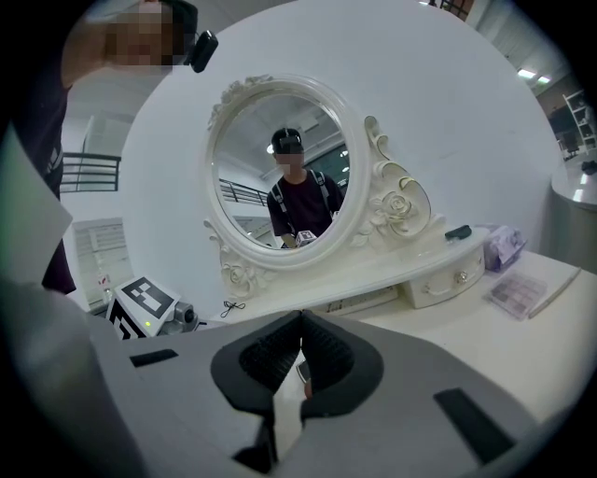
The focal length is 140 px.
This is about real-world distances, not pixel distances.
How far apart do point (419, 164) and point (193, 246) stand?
87.1 centimetres

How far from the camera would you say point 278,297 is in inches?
15.28

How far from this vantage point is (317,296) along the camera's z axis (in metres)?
0.274

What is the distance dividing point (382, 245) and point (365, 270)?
77 mm

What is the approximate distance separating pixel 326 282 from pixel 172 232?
82.9cm

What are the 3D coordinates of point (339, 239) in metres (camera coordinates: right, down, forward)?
(0.089, -0.005, 0.334)

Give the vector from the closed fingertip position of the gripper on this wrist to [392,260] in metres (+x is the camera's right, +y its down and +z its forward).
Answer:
(0.202, -0.011, 0.169)

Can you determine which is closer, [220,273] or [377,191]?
[377,191]

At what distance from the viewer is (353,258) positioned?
1.123 ft

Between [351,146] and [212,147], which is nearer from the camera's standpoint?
[351,146]

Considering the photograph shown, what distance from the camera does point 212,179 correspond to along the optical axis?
45.3 centimetres

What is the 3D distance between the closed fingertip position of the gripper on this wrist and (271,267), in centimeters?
30.4

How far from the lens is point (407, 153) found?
10.34 inches

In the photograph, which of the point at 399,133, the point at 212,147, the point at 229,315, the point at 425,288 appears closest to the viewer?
the point at 425,288

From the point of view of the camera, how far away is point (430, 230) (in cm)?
26.4

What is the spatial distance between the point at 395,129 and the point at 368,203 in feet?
0.697

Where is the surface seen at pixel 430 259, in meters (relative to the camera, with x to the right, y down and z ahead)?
(0.222, 0.030, 0.194)

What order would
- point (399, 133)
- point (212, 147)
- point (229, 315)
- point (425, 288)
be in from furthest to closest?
point (212, 147) → point (229, 315) → point (399, 133) → point (425, 288)

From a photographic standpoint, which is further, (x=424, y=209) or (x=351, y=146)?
(x=351, y=146)

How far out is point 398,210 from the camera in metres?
0.283

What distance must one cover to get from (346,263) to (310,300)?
0.138 metres

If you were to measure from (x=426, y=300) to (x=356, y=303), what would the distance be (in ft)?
0.501

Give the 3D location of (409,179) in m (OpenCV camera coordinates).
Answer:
(0.249, -0.145, 0.268)

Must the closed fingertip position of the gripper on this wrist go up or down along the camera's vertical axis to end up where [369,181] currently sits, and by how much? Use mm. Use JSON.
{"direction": "up", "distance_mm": 193}

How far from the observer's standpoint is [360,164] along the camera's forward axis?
0.299m

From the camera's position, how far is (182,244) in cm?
59.0

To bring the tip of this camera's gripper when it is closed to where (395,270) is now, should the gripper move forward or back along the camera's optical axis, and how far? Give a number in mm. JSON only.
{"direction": "forward", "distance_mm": 122}
